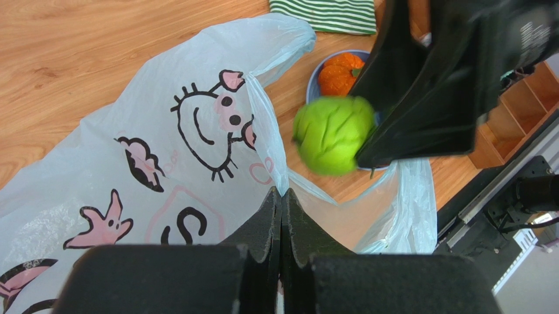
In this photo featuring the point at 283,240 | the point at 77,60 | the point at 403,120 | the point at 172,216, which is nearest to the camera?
the point at 283,240

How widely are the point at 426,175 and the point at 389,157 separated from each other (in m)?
0.054

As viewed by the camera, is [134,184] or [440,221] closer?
[134,184]

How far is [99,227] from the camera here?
1.063 ft

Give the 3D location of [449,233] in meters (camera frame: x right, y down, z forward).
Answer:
(0.278, 0.125, 0.472)

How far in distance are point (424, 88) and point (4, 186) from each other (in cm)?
43.2

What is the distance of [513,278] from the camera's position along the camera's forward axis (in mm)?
486

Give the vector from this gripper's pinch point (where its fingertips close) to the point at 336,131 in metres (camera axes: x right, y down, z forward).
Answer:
(0.040, -0.040, 0.062)

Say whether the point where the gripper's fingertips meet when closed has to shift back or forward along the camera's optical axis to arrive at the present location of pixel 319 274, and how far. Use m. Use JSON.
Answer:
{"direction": "back", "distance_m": 0.116}

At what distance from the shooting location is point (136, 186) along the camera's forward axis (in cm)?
33.6

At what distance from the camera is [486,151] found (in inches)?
19.12

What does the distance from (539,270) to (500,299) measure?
4.38 inches

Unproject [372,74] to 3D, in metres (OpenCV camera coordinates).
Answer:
(0.075, -0.072, 0.238)

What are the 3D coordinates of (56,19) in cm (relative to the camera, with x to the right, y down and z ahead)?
(-29.7, -18.4, 36.7)

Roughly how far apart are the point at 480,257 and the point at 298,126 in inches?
17.37

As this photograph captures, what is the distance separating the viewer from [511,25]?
16.9 centimetres

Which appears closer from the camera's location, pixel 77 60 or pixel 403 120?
pixel 403 120

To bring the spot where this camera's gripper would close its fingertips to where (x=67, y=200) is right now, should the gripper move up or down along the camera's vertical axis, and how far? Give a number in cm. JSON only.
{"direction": "down", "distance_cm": 2.7}

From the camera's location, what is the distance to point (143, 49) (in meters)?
0.391

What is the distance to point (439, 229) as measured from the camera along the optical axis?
48.2 cm

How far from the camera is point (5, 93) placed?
0.335m

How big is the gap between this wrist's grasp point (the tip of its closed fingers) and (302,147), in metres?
0.091

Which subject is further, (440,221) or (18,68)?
(440,221)

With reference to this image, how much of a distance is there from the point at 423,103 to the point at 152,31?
38.1cm

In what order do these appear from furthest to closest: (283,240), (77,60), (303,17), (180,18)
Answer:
(303,17)
(180,18)
(77,60)
(283,240)

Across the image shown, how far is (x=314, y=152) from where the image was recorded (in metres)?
0.223

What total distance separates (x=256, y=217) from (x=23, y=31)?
0.442 m
